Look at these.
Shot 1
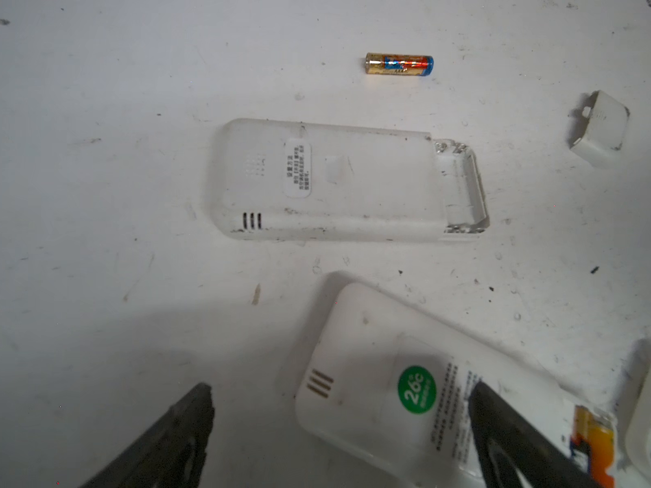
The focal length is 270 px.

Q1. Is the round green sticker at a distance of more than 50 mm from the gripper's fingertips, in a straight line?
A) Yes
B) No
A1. B

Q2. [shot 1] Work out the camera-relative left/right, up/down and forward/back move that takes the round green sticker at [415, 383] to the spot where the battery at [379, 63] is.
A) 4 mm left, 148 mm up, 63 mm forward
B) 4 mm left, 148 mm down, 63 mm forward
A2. A

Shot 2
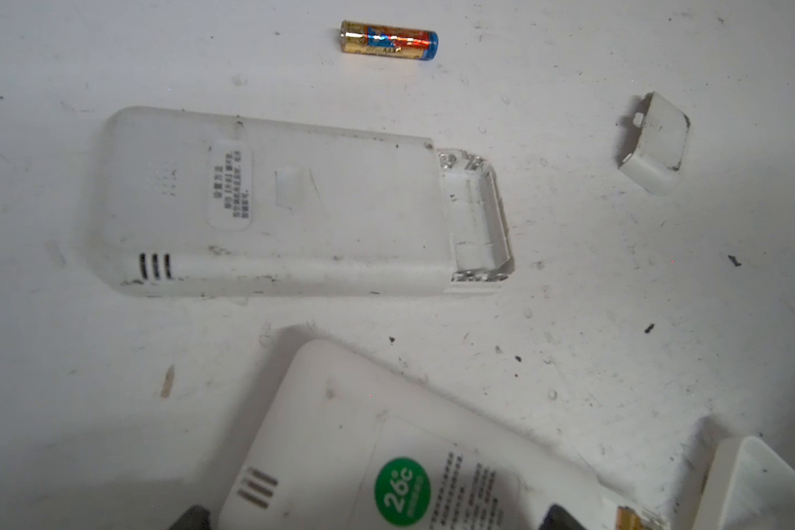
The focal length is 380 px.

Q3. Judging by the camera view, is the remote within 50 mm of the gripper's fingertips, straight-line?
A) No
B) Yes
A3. B

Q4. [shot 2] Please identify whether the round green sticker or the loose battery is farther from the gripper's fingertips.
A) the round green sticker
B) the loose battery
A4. B

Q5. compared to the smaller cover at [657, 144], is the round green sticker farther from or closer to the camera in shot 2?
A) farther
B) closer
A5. B

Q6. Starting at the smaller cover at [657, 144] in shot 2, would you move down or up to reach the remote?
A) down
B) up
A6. A

